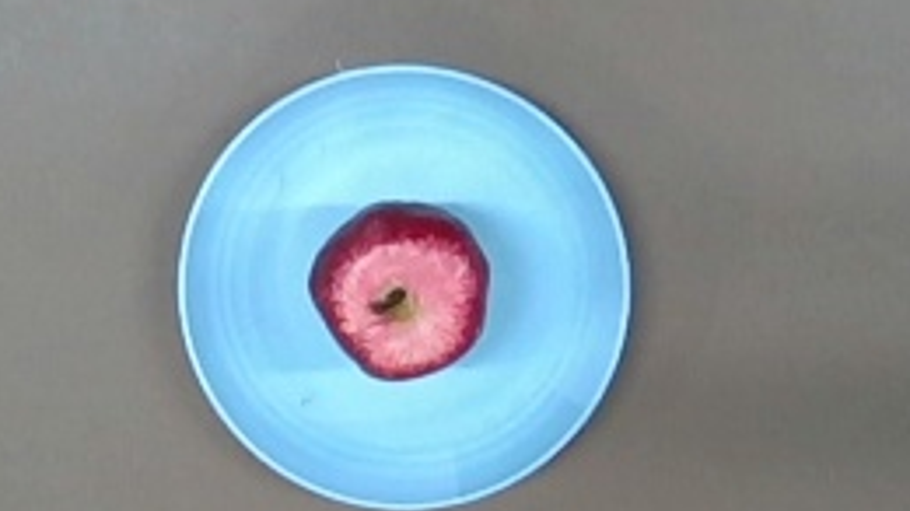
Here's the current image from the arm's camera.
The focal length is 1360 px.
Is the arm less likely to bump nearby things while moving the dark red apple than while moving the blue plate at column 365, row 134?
yes
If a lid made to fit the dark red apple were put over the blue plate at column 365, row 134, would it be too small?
yes
